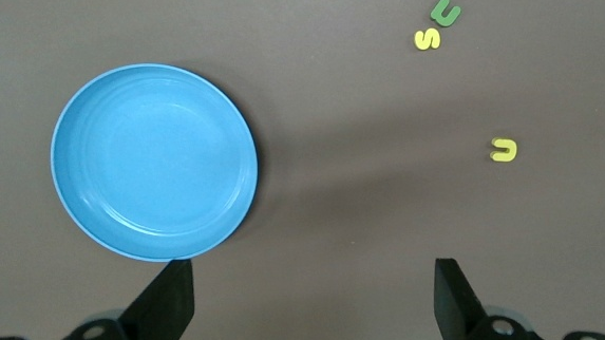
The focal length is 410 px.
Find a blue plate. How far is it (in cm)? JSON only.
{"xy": [155, 163], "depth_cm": 41.1}
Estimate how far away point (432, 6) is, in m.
0.404
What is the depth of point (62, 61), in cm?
40.1
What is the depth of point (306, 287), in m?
0.441
